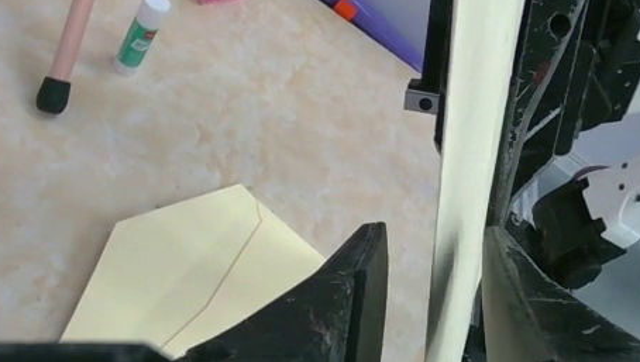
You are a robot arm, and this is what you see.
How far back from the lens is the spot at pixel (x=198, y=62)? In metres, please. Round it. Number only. 0.60
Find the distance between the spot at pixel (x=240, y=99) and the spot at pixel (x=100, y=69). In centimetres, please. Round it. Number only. 12
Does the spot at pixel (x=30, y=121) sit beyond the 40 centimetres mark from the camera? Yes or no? Yes
